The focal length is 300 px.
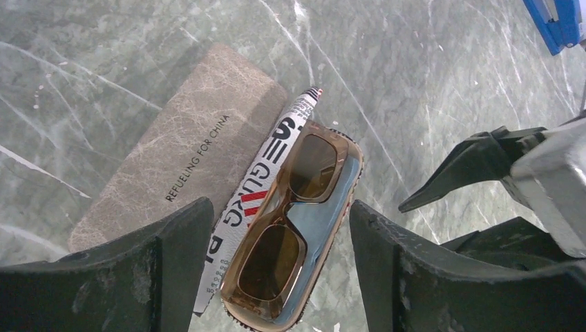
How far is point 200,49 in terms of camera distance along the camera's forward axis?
235 mm

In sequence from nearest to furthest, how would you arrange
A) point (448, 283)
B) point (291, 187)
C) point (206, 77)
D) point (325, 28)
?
1. point (448, 283)
2. point (206, 77)
3. point (291, 187)
4. point (325, 28)

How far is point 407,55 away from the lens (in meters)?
0.330

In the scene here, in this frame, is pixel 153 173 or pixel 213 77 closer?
pixel 153 173

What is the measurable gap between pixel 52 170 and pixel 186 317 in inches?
5.63

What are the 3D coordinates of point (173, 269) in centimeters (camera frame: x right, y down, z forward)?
(-4.0, 3.4, 10.0)

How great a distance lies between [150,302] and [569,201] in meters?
0.141

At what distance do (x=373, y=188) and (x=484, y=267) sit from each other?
0.714ft

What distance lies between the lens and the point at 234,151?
0.200 meters

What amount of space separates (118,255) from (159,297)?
0.85 inches

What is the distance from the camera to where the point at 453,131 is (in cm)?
34.3

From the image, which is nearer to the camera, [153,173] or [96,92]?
[153,173]

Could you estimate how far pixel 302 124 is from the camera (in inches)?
7.09

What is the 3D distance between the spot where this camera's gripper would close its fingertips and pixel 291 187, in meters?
0.072

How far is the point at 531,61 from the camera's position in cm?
43.5

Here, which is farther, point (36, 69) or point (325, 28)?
point (325, 28)

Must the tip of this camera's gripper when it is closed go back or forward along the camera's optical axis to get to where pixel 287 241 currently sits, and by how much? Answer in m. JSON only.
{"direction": "forward", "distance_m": 0.062}

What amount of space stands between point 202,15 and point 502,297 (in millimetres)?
263

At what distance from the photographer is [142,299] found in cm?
7.9

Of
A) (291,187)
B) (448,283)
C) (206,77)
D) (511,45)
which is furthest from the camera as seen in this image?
(511,45)

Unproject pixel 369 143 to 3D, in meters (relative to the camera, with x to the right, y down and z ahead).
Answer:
(0.075, -0.024, 0.290)

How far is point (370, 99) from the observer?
0.981 feet

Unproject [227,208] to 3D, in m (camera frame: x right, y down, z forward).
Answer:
(-0.036, 0.022, 0.164)

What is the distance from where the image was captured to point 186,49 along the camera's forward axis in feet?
0.756

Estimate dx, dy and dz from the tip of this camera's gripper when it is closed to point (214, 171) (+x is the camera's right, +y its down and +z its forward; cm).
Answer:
(-4.4, -1.5, 4.3)

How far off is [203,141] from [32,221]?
0.112 metres

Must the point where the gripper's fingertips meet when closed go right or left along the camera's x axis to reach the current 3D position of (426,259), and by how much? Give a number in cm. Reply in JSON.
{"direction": "right", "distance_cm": 4.0}
